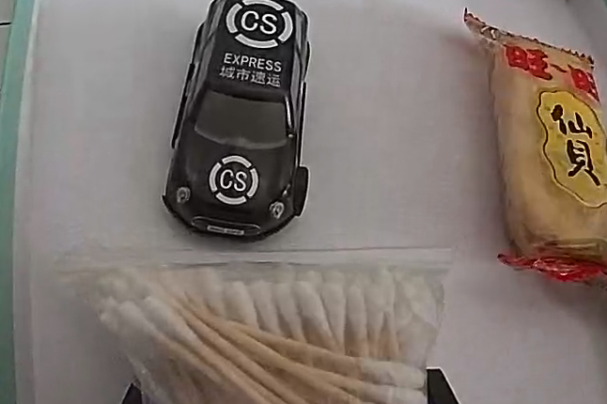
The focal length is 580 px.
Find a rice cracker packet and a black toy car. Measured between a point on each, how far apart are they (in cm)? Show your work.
Rice cracker packet: at (561, 186), depth ≈ 14.6 cm
Black toy car: at (238, 181), depth ≈ 13.6 cm
Offset across the image ≈ 8.7 cm
Depth offset = 14.6 - 13.6 = 1.0 cm
Straight-line distance = √(offset across the image² + depth offset²) = √(8.7² + 1.0²) = 8.8 cm
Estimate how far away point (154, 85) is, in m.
0.16
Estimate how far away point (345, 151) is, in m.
0.17
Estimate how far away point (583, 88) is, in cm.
16.8
